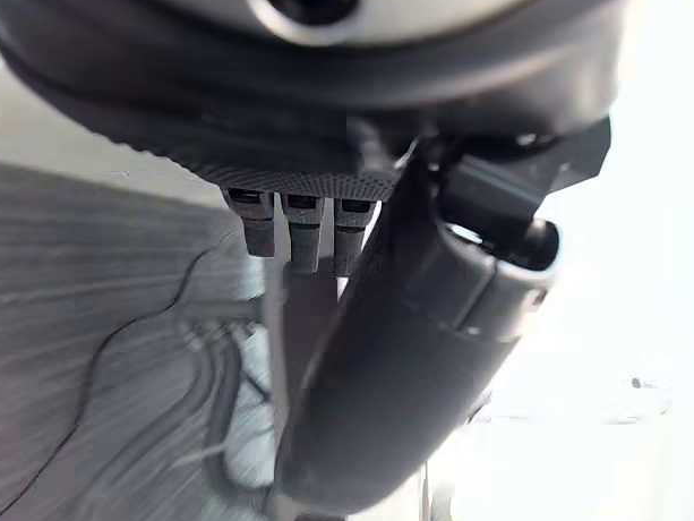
Distance from camera: which is greater, the point at (251, 207) or the point at (258, 169)? -> the point at (251, 207)
Estimate the camera's range to the point at (349, 218). -> 0.161 m
From where this photo was taken, how far away is the point at (542, 278)? -> 0.073 m
How far from the camera would you say the point at (426, 336) is? -> 0.085 m
How far is the point at (148, 130) from where the picture was taken? -> 0.056 m
the point at (388, 315) further than 0.2 m from cam -> no
